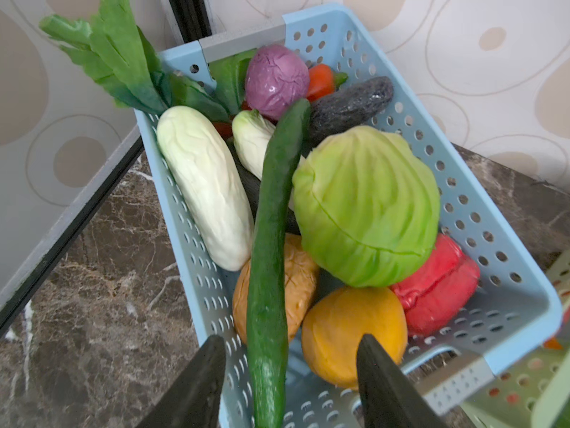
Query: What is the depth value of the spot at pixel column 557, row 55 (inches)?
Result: 8
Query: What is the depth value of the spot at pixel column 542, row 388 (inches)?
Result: 5
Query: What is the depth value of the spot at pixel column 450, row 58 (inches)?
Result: 9
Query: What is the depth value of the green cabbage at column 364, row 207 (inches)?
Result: 5
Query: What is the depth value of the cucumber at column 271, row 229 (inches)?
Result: 6
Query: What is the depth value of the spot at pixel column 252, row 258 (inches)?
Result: 6
